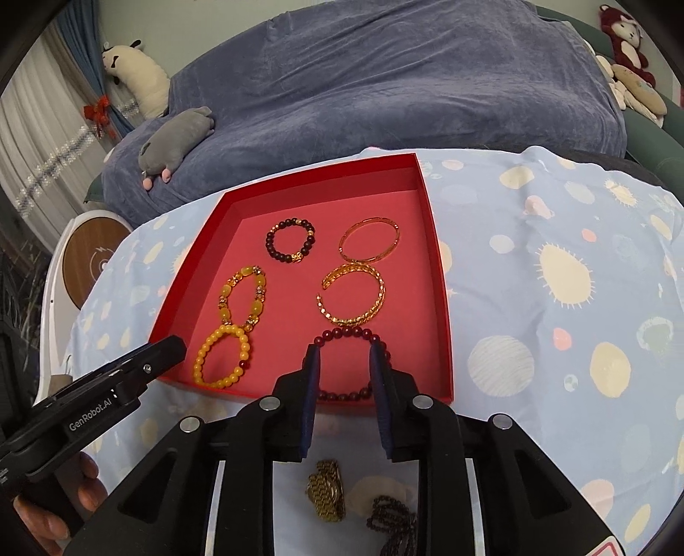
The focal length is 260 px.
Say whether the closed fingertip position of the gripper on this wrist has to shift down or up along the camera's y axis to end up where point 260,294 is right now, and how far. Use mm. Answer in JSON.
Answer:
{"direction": "up", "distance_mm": 30}

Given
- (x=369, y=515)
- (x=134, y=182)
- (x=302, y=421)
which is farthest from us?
(x=134, y=182)

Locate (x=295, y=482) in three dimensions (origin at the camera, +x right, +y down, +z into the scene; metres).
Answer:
(-0.032, 0.131, 0.141)

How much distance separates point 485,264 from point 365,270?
0.105 meters

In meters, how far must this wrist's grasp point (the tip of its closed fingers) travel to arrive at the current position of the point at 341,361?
0.061

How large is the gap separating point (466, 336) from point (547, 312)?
0.234 feet

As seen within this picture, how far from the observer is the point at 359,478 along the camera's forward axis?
135 mm

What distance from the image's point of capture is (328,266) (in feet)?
0.809

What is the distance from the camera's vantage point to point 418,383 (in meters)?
0.163

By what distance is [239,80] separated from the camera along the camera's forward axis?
0.948 metres

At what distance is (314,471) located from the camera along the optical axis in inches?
5.66

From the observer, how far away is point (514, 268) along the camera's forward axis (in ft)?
0.623

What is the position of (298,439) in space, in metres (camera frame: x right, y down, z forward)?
(-0.013, 0.044, 0.068)

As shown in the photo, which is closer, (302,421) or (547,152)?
(302,421)

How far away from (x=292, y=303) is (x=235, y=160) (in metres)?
0.776

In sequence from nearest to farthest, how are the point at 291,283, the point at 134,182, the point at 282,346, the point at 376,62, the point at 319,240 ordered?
the point at 282,346
the point at 291,283
the point at 319,240
the point at 376,62
the point at 134,182

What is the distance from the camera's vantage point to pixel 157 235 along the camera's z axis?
0.430 m

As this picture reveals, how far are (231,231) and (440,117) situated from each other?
0.670 meters

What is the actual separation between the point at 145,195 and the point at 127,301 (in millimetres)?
861

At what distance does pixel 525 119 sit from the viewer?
546mm

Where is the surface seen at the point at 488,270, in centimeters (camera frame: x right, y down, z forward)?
(12.1, -1.5, 19.8)

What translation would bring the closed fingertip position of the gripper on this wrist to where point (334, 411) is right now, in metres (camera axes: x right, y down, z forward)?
(-0.007, 0.047, 0.037)

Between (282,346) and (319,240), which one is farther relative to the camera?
(319,240)

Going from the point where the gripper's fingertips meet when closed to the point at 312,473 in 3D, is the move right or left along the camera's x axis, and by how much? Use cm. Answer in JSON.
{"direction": "left", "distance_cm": 2.2}

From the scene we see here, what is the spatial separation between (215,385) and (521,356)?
23.9 centimetres

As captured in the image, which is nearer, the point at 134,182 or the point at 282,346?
the point at 282,346

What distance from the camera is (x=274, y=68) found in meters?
0.873
